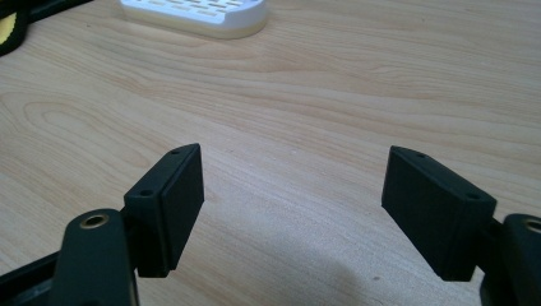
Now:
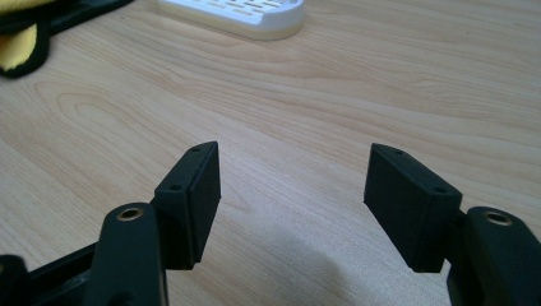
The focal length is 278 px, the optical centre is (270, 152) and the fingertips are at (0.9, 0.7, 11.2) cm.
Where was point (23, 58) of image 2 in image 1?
out of view
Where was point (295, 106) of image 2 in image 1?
[259, 99]
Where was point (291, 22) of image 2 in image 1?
[254, 19]
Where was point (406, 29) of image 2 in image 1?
[365, 20]
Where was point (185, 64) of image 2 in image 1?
[152, 67]
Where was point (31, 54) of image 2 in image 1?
out of view
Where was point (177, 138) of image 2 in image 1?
[146, 137]
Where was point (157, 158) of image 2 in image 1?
[126, 158]
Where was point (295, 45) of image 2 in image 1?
[259, 41]
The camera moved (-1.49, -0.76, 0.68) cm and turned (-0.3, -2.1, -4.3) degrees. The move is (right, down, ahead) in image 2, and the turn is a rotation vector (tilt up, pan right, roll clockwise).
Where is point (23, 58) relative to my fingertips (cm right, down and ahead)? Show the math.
Match in image 1: out of view, so can't triangulate
Depth by eye ≈ 22.7 cm
Right of the camera ≈ -20.3 cm
Down from the camera ≈ -7.8 cm
Offset = (right, down, depth) − fingertips = (-20.3, -7.8, 22.7) − (0.9, 0.7, 11.2) = (-21.2, -8.5, 11.5) cm
Between the fingers? no
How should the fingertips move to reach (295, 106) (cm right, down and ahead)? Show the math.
Match in image 1: (259, 99)
Lens distortion: small
Without the rotation = (259, 99) rotated by (0.3, 2.1, 4.3) degrees = (273, 97)
Parallax in x = 273 − 295 = -22 px
Pixels from centre = 273 − 270 = 3 px
Depth = (focal length × move right − pixels from centre × move ahead) / parallax = (278 × (-1.49) − 3 × 0.68) / (-22) = (-414.22 − 2.04) / (-22) = -416.26 / (-22) = 18.9 cm
Right of the camera = (x − centre x) × depth / focal length = (295 − 270) × 18.9 / 278 = 1.7 cm
Down from the camera = (y − centre y) × depth / focal length = (106 − 152) × 18.9 / 278 = -3.1 cm
Offset = (right, down, depth) − fingertips = (1.7, -3.1, 18.9) − (0.9, 0.7, 11.2) = (0.8, -3.8, 7.7) cm
Between the fingers? no
